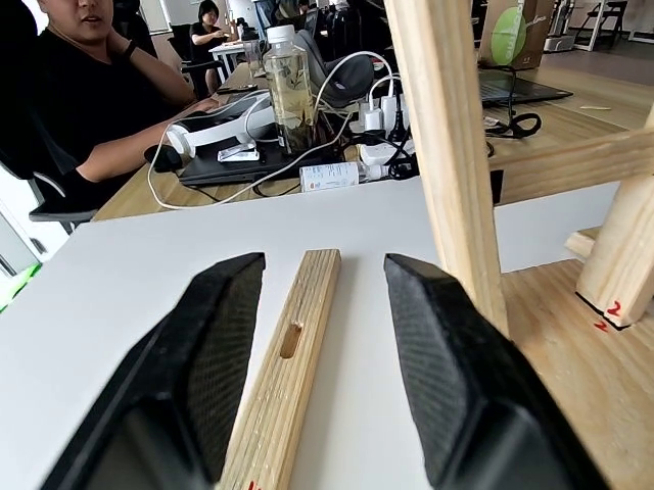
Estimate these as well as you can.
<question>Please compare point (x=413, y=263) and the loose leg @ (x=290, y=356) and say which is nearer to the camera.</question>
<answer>Point (x=413, y=263).</answer>
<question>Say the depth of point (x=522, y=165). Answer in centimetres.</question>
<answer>15.9 centimetres.</answer>
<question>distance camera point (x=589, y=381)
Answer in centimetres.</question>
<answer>18.0 centimetres.</answer>
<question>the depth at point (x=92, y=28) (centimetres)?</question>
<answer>80.7 centimetres.</answer>
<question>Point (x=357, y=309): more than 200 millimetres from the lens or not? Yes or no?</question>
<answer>Yes.</answer>
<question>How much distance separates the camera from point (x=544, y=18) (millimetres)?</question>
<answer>956 millimetres.</answer>
